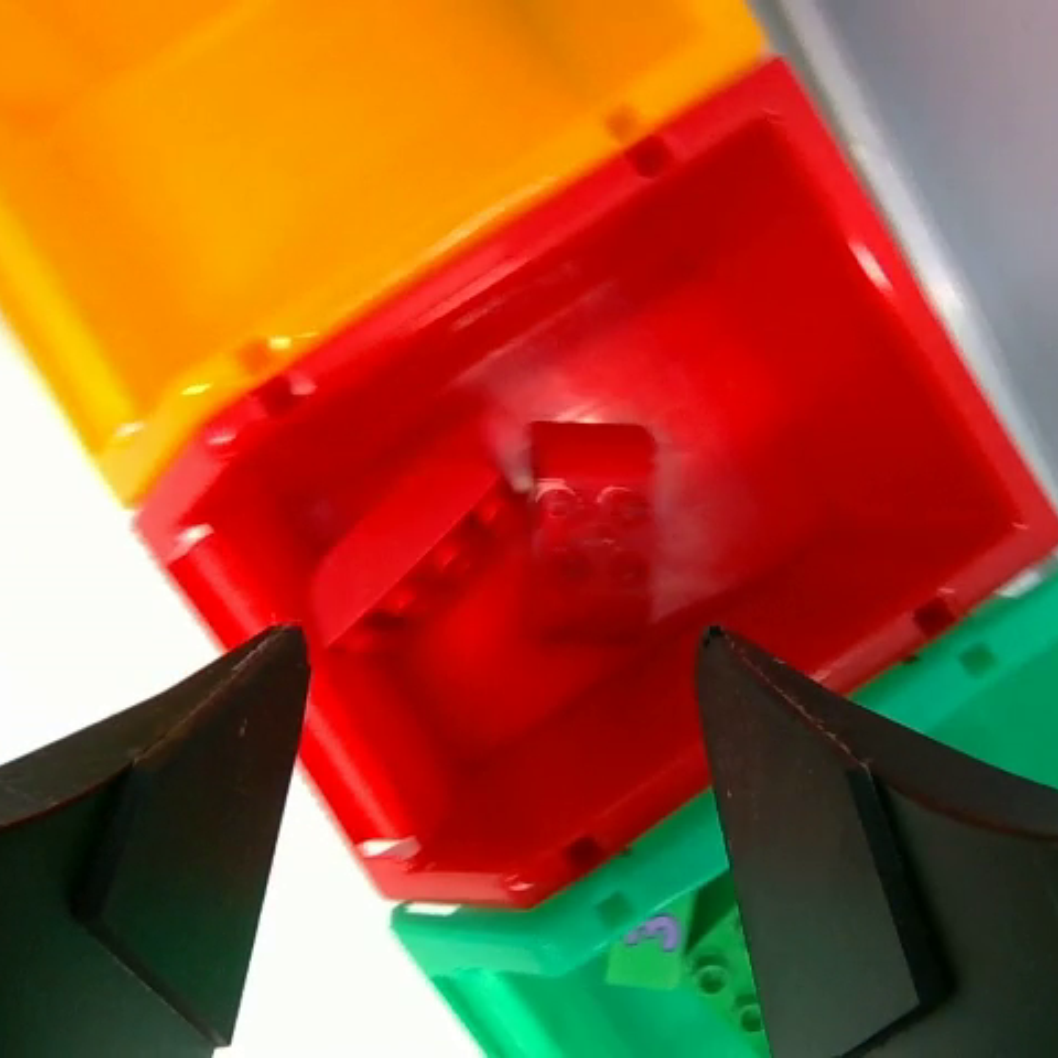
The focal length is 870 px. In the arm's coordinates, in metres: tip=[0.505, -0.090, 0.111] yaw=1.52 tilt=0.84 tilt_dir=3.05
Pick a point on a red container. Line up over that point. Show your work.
Red container: at (677, 408)
Going straight down, the gripper lands at: (487, 591)
Error right in the image: about 0.055 m
Error up in the image: about 0.052 m
Image right, in the arm's axes = (cos(yaw), sin(yaw)) = (cos(1.52), sin(1.52)) = (0.051, 0.999)
Image up, in the arm's axes = (-sin(yaw), cos(yaw)) = (-0.999, 0.051)
Move = error right * image right + error up * image up = 0.055 * (0.051, 0.999) + 0.052 * (-0.999, 0.051) = (-0.049, 0.058) m
Goal = tip + move = (0.505, -0.090) + (-0.049, 0.058) = (0.456, -0.032) m
Distance to move = sqrt((-0.049)^2 + 0.058^2) = 0.076 m
Already lined up (within 0.02 m)? 0.076 >= 0.02, so no
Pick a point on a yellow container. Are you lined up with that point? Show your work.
Yellow container: at (179, 186)
Going straight down, the gripper lands at: (487, 591)
Error right in the image: about -0.085 m
Error up in the image: about 0.116 m
Image right, in the arm's axes = (cos(yaw), sin(yaw)) = (cos(1.52), sin(1.52)) = (0.051, 0.999)
Image up, in the arm's axes = (-sin(yaw), cos(yaw)) = (-0.999, 0.051)
Move = error right * image right + error up * image up = -0.085 * (0.051, 0.999) + 0.116 * (-0.999, 0.051) = (-0.120, -0.079) m
Goal = tip + move = (0.505, -0.090) + (-0.120, -0.079) = (0.385, -0.169) m
Distance to move = sqrt((-0.120)^2 + (-0.079)^2) = 0.144 m
Lined up (within 0.02 m)? 0.144 >= 0.02, so no
